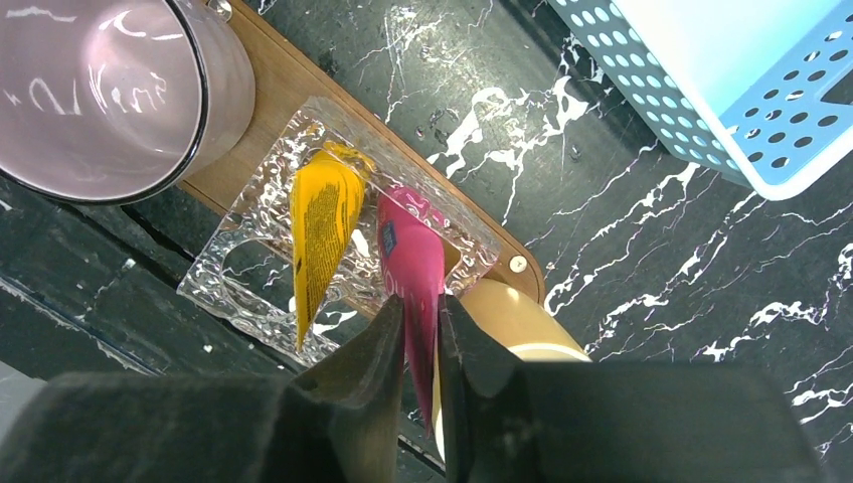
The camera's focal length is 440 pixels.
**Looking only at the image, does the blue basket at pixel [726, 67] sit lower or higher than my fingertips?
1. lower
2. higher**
2. higher

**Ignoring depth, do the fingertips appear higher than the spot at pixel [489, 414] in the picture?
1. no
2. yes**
2. yes

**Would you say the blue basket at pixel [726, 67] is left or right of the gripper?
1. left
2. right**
2. right

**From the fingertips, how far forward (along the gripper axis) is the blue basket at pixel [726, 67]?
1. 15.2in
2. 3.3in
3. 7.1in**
3. 7.1in

